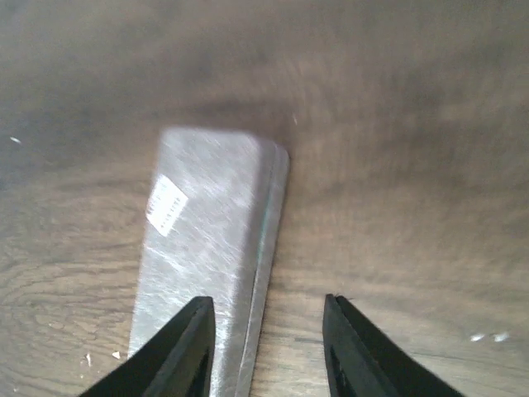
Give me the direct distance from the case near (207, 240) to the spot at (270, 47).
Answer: 0.114 m
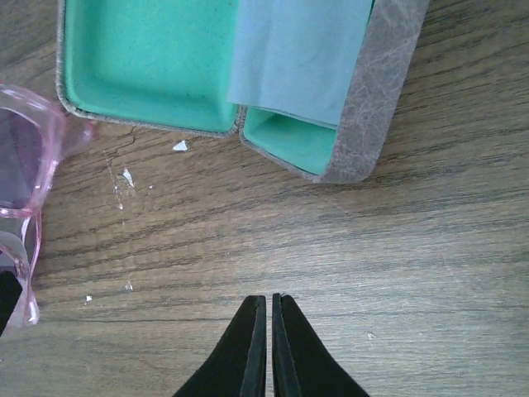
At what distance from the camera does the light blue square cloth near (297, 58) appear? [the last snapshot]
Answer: 0.112 m
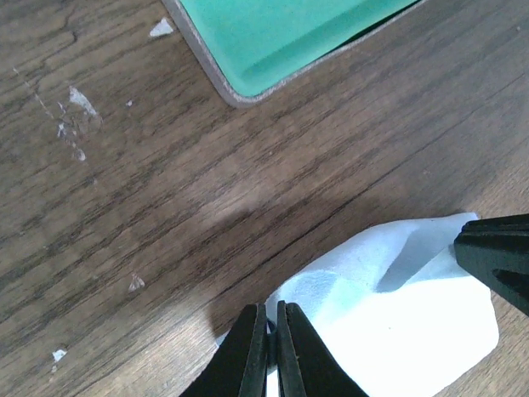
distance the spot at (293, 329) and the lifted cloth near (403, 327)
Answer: 0.103 m
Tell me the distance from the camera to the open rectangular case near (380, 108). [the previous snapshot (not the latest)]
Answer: 0.081 m
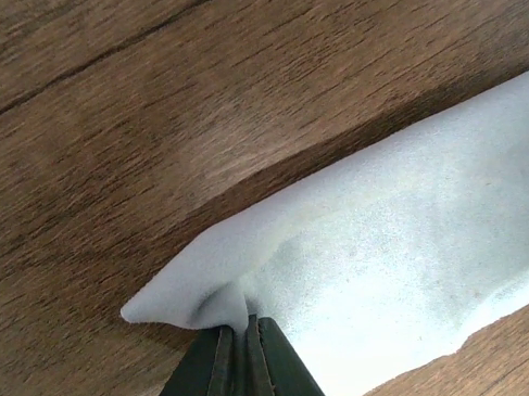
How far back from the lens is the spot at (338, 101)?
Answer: 0.089 m
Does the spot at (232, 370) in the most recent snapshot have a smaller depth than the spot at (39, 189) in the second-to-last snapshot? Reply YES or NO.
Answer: YES
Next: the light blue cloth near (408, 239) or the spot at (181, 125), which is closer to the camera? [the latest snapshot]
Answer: The spot at (181, 125)
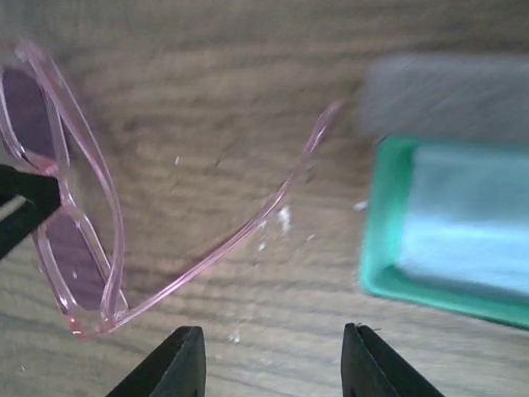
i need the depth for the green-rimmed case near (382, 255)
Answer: 0.161 m
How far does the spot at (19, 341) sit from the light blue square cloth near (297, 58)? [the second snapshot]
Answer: 0.264 m
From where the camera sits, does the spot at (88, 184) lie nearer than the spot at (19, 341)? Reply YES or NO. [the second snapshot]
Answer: YES
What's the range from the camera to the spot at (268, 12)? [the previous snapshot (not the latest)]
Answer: 0.079 m
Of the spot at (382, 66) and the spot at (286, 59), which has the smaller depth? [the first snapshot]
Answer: The spot at (382, 66)
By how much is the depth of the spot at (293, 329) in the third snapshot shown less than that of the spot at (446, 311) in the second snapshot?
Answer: 0.063 m
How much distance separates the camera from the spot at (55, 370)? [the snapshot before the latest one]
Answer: 0.085 m
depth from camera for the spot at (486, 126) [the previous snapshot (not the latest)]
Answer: 0.101 m
